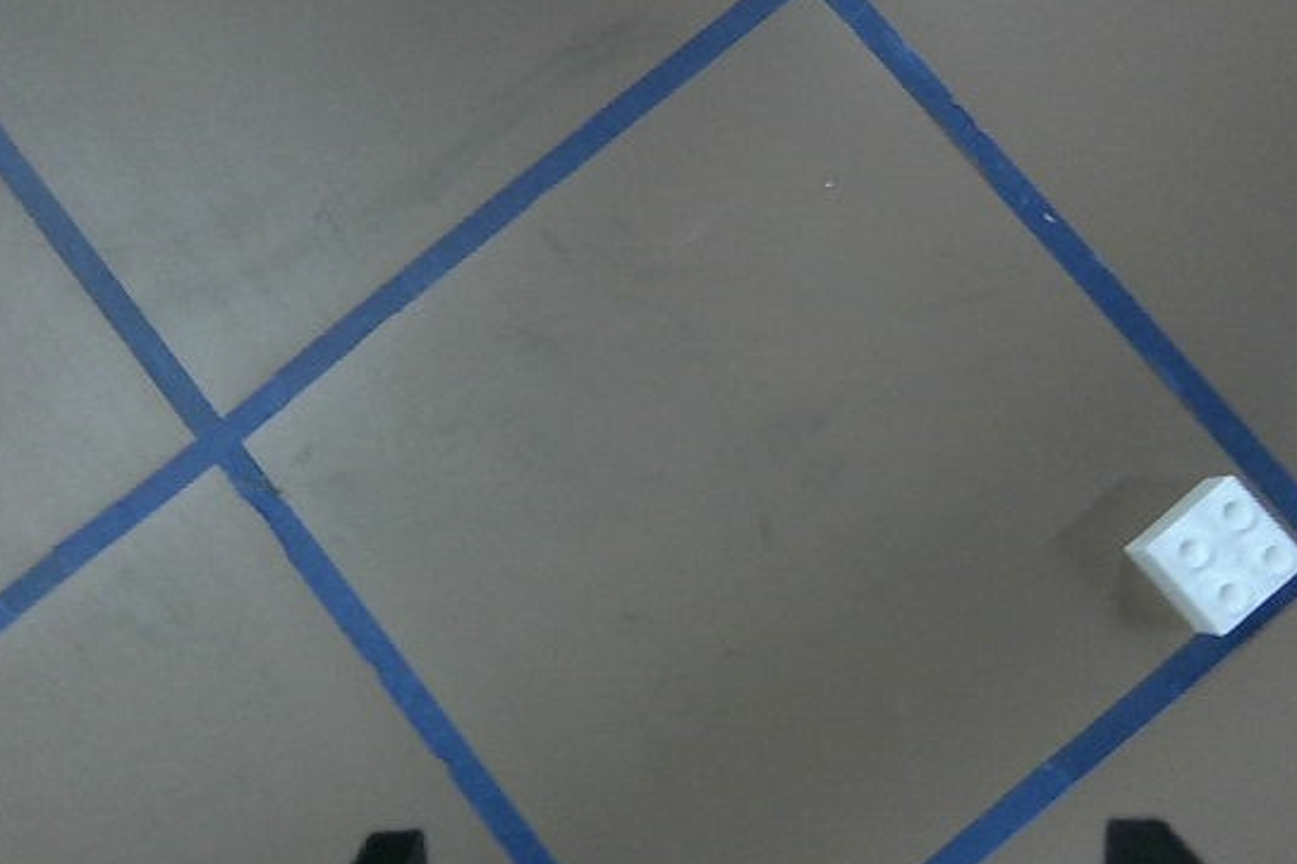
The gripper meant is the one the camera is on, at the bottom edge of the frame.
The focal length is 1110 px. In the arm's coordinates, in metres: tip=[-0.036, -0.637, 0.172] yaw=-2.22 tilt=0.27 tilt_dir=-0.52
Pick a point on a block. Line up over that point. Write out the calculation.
Block: pixel (1216, 554)
Spot straight below the gripper: (743, 738)
Gap right in the picture ≈ 0.132 m
Gap up in the picture ≈ 0.049 m
Picture right, in the arm's axes = (cos(yaw), sin(yaw)) = (cos(-2.22), sin(-2.22)) = (-0.605, -0.797)
Picture up, in the arm's axes = (-sin(yaw), cos(yaw)) = (0.797, -0.605)
Move = gap right × picture right + gap up × picture up = 0.132 × (-0.605, -0.797) + 0.049 × (0.797, -0.605) = (-0.041, -0.135) m
Goal = tip + move = (-0.036, -0.637) + (-0.041, -0.135) = (-0.077, -0.772) m
Distance to move = √((-0.041)² + (-0.135)²) = 0.141 m
Lined up before the move (within 0.02 m)? 0.141 ≥ 0.02, so no
